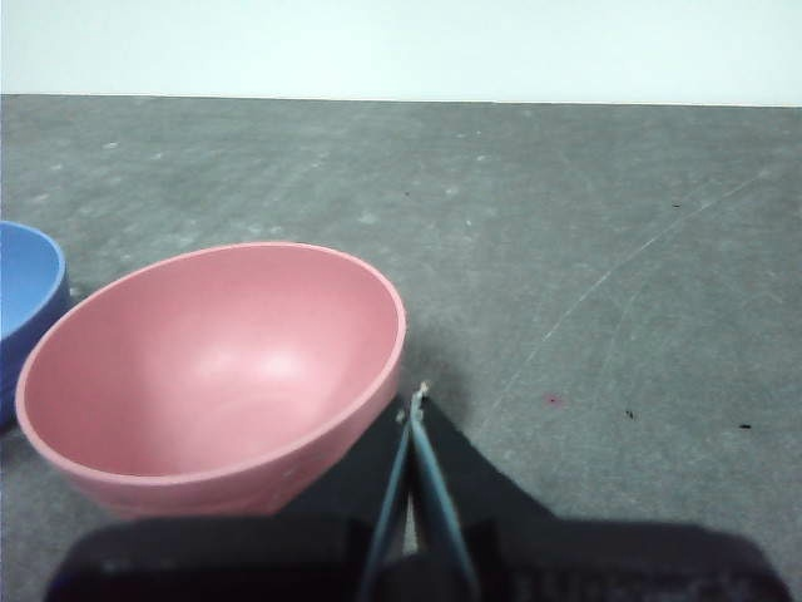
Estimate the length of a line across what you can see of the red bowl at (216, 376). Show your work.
Actual size ~ 13.9 cm
Edge pixels: (18, 384), (398, 374)
Apparent size = sqrt((398 - 18)**2 + (384 - 374)**2) = 380 px
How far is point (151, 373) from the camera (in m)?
0.28
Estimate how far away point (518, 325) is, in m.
0.34
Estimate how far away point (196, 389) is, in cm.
28.8
